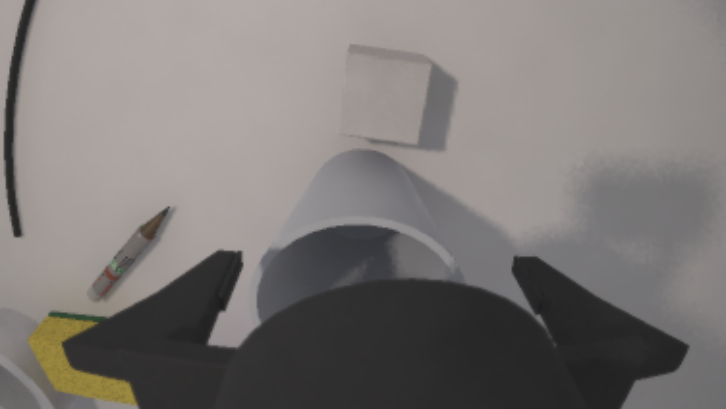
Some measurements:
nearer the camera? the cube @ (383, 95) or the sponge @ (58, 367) The cube, I think.
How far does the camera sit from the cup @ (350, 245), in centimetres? Its depth is about 25.4 centimetres.
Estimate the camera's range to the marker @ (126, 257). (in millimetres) The marker @ (126, 257) sits about 261 millimetres away.
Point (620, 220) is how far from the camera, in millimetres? Maybe 260 millimetres.
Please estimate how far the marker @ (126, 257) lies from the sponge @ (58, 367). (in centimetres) About 12.0 centimetres, straight-line.
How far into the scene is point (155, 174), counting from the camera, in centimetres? Somewhere near 24.9 centimetres.
